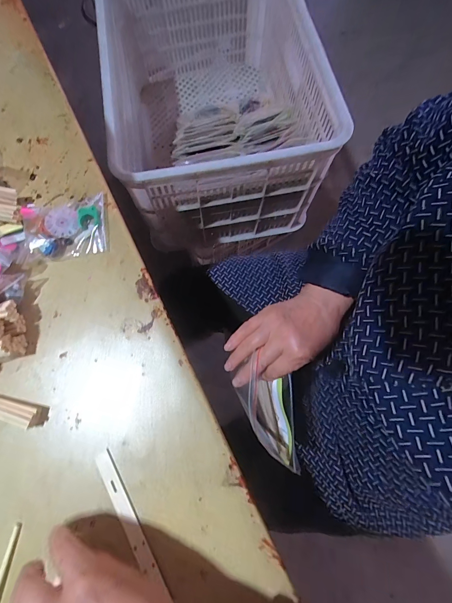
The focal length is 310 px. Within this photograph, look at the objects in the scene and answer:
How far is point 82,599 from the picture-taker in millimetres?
225

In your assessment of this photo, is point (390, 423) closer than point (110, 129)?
Yes

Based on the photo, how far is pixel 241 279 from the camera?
21.85 inches

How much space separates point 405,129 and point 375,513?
0.50 m

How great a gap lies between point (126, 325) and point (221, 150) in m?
0.49

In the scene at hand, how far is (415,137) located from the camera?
13.29 inches

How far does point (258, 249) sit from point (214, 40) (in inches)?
26.37

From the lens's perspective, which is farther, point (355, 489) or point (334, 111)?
point (334, 111)

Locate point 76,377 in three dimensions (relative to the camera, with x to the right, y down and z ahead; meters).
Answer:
(-0.166, 0.082, 0.339)

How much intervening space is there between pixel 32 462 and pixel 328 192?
4.167 feet

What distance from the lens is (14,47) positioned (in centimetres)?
44.2

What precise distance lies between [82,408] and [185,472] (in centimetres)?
12.6

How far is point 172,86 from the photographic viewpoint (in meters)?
0.93

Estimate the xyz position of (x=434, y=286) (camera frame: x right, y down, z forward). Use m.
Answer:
(0.156, -0.013, 0.250)

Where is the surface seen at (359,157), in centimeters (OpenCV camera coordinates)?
(61.4, -67.5, 146.6)

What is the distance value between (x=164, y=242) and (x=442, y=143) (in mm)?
610

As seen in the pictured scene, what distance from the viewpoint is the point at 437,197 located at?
26.4cm

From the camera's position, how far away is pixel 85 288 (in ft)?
1.18

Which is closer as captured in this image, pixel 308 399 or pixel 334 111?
pixel 308 399

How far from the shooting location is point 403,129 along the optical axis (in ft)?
1.18

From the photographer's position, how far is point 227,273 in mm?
566

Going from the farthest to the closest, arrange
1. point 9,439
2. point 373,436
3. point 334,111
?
point 334,111
point 373,436
point 9,439

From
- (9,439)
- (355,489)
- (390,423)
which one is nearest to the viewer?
(390,423)
